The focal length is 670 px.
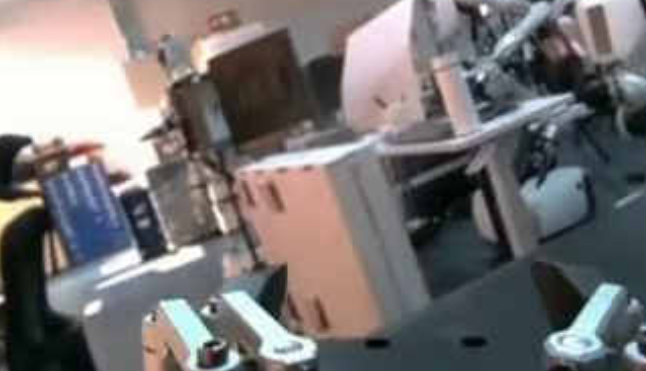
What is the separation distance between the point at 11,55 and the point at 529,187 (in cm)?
619.9

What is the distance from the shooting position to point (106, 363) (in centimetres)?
380.3

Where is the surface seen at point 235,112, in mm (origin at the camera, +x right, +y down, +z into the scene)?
(-297, -255, 2328)

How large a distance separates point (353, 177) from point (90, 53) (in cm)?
681.3

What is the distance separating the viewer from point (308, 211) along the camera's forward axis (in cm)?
142.2

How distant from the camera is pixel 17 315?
1.681m

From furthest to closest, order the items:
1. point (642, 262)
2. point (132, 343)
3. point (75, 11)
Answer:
point (75, 11)
point (132, 343)
point (642, 262)

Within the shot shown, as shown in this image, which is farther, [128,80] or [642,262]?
[128,80]

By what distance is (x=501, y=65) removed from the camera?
2844 mm

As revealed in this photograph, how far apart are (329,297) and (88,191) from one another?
267.03 inches

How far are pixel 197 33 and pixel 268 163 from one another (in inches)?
249.82

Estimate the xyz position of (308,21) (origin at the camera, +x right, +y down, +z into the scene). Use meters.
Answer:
(-0.162, -1.946, 7.806)

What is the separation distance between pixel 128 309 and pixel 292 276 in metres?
3.382

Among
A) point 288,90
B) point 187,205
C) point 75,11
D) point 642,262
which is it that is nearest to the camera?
point 642,262

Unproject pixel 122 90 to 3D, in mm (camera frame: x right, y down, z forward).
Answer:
(-2212, -1070, 7557)

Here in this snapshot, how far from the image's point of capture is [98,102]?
7529 millimetres

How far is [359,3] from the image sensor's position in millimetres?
7850

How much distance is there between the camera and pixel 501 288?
61.9 cm

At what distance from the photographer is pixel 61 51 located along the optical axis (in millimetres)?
7337

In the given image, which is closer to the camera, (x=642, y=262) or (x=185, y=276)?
(x=642, y=262)

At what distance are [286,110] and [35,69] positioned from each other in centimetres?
594.9

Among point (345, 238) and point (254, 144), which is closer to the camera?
point (345, 238)

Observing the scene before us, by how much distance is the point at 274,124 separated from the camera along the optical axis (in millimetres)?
2287
